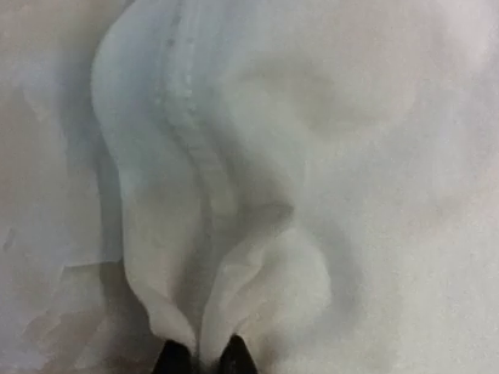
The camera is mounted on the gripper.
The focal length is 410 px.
jaw tip to the white cloth near (345, 74) distance (centimetres): 7.9
